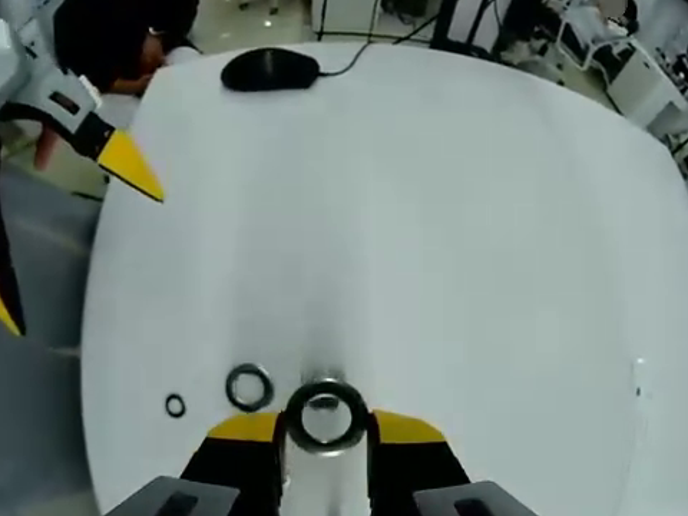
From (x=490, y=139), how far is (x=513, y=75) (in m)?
0.189

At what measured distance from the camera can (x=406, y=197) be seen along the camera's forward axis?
25.2 cm

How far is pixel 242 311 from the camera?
21.0 cm

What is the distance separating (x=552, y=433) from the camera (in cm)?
18.8

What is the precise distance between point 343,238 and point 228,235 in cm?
9.1

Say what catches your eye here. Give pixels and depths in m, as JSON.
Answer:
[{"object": "large washer", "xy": [324, 416], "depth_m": 0.188}]

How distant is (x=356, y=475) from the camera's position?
0.571 feet

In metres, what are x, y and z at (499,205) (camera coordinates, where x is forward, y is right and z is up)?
(0.258, 0.147, 0.051)

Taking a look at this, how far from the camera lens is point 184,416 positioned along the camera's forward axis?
179 mm

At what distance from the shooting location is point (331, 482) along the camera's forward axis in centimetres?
17.1

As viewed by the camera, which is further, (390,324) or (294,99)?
(294,99)

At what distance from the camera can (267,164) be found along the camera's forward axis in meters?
0.256

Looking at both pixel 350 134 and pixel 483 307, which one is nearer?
pixel 483 307

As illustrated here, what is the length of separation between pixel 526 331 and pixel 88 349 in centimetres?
38.0

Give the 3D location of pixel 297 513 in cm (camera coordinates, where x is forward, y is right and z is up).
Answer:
(16.0, -2.9, -18.3)

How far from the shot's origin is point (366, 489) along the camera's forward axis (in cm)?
17.0

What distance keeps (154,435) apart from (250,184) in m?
0.223
